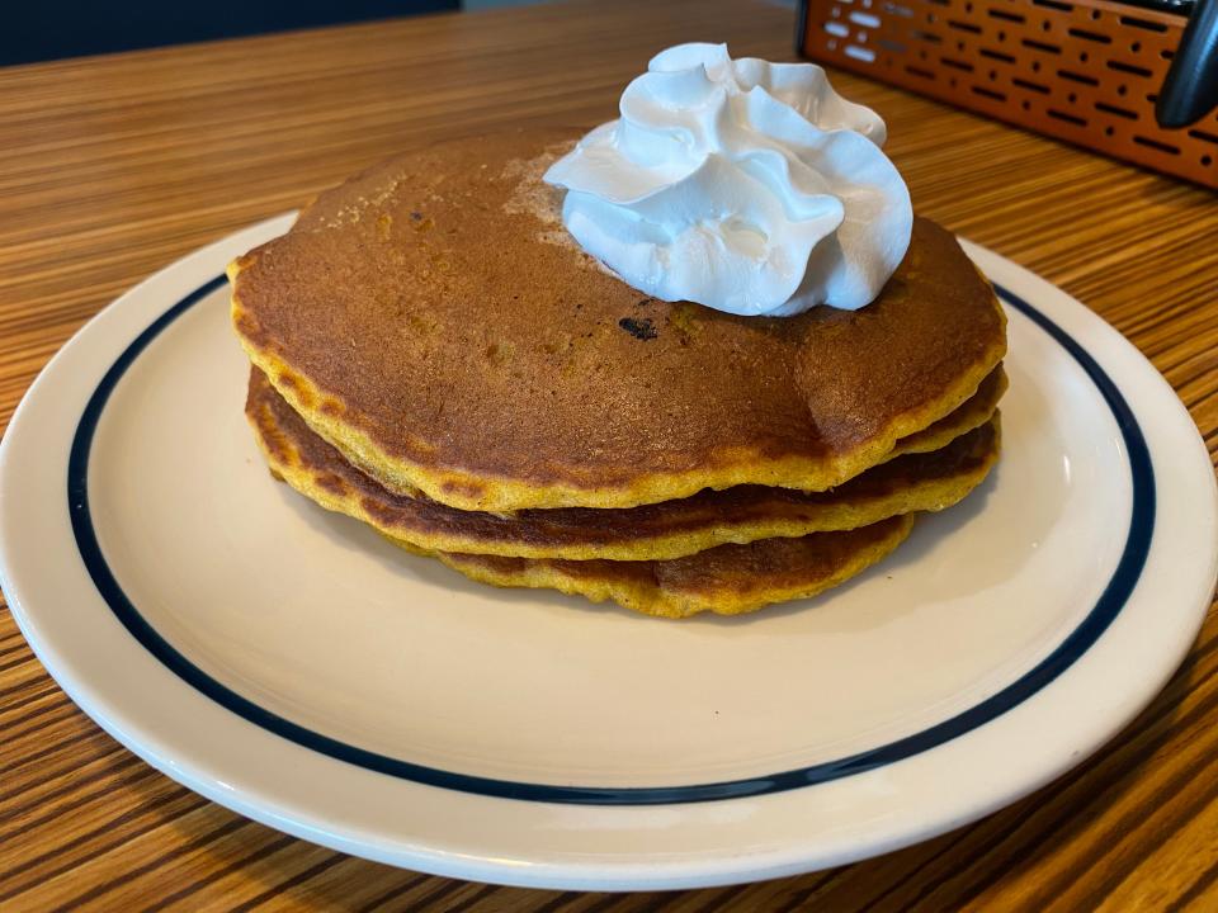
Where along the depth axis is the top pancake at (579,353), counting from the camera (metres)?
Its depth is about 0.259 metres.
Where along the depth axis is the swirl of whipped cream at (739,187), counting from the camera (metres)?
Its depth is about 0.275 metres.
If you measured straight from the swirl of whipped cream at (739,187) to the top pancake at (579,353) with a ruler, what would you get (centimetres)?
roughly 4.7 centimetres
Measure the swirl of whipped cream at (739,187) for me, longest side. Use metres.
Looks like 0.068 metres.
